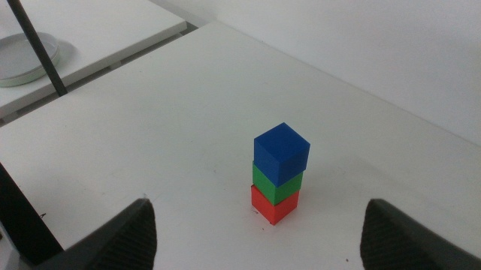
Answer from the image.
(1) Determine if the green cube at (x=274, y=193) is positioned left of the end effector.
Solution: No
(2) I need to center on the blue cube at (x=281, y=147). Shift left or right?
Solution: right
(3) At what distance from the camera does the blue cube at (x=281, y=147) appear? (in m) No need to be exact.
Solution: 0.42
